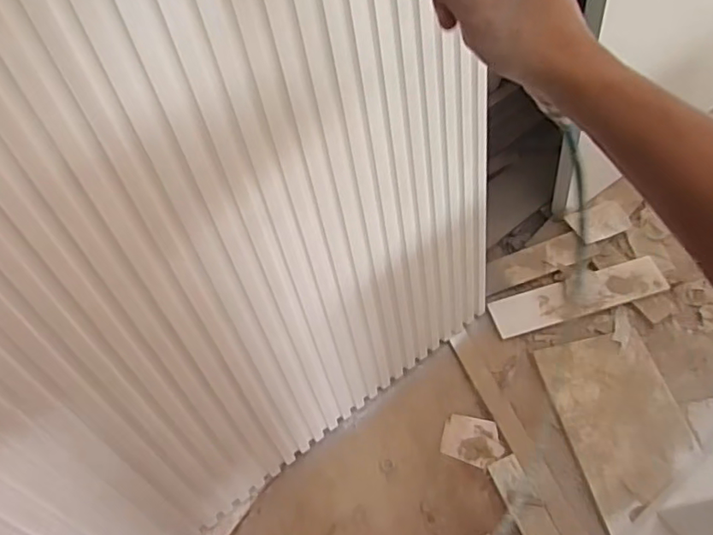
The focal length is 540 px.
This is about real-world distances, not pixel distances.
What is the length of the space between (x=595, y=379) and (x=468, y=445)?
0.425m

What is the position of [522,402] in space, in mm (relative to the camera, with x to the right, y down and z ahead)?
(470, 380, 1538)

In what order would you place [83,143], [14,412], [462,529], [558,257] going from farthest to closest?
1. [558,257]
2. [462,529]
3. [14,412]
4. [83,143]

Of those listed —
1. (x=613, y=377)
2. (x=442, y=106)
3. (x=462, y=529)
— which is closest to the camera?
(x=442, y=106)

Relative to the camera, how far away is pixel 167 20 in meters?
0.686

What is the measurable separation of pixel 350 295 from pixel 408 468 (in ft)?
1.824

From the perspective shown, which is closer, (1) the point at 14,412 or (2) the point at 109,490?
(1) the point at 14,412

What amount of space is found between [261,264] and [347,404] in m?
0.622

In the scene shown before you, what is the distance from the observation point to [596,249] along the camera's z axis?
176.5 cm

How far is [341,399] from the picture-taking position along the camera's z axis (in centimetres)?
142.8

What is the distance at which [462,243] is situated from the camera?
1.381 meters

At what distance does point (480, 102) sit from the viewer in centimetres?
115.8

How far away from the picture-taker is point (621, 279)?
1.727 metres

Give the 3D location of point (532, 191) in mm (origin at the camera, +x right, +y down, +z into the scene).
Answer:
(581, -250, 1800)

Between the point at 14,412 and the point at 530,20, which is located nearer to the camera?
the point at 530,20

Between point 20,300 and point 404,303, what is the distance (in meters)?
0.861

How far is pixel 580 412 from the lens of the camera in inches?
59.69

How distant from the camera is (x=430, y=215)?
1.250 m

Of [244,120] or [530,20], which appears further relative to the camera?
[244,120]

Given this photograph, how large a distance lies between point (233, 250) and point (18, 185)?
0.348m

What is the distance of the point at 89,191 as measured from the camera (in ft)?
2.368

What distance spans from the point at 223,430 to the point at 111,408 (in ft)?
1.012

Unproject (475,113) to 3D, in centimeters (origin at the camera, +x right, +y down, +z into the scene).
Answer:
(25.6, -33.1, 117.0)
